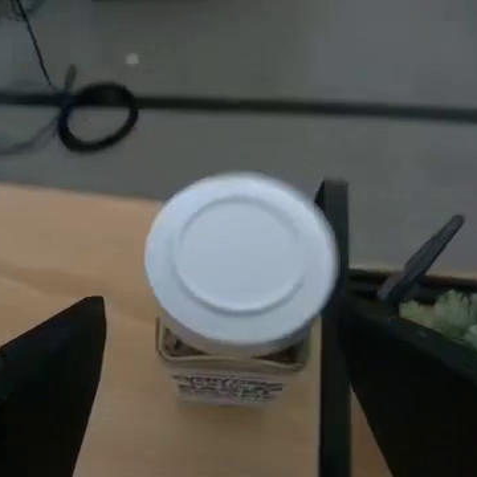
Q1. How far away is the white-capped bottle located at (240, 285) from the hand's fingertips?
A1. 0.012 m

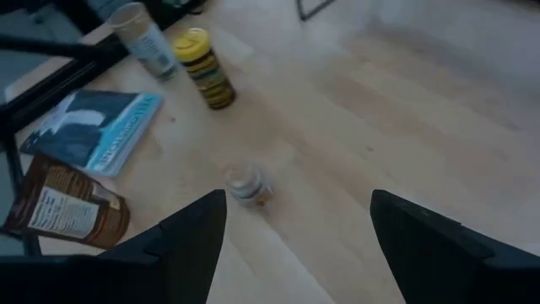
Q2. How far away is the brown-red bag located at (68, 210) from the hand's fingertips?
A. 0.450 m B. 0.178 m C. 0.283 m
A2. C

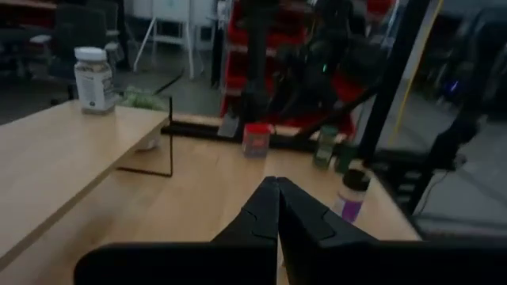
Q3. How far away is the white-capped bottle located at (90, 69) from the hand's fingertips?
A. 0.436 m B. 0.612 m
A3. A

